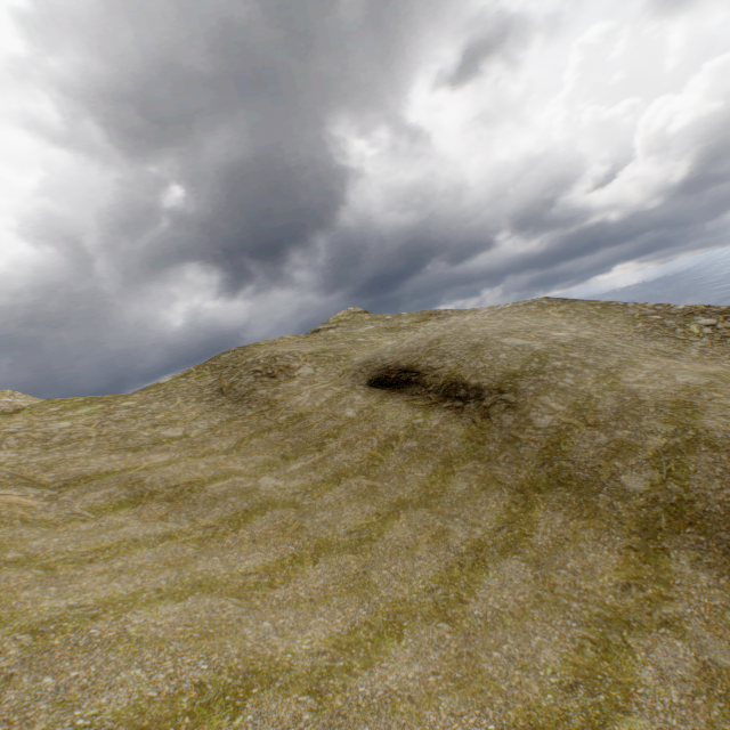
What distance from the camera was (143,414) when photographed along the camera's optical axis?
76.8 ft

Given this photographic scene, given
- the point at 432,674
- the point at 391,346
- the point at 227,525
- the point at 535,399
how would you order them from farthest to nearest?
the point at 391,346 > the point at 535,399 > the point at 227,525 > the point at 432,674

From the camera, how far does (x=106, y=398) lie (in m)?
27.6

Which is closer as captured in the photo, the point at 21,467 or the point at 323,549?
the point at 323,549

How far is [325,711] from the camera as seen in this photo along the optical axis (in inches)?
219

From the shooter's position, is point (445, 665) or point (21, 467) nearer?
point (445, 665)

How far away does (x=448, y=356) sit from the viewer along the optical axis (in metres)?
20.9

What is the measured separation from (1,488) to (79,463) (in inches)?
127

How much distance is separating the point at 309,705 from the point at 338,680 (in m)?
0.67

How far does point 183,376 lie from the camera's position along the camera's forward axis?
32594mm

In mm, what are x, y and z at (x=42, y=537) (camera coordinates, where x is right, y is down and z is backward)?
(-8876, 4760, -10055)

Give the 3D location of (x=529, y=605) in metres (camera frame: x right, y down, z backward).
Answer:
(3.72, 5.42, -8.24)

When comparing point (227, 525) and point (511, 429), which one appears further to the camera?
point (511, 429)

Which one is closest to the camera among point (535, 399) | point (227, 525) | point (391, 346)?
point (227, 525)

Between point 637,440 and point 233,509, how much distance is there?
44.7 ft

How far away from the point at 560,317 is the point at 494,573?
27.8 meters

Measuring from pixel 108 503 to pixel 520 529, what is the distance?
44.0 ft

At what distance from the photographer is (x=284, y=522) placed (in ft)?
37.7

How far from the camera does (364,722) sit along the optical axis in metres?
5.48

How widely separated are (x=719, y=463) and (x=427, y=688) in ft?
33.5

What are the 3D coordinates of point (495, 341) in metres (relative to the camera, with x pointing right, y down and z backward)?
(7.45, -1.33, -20.83)

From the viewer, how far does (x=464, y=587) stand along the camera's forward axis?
28.8 feet

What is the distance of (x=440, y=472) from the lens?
13602 millimetres
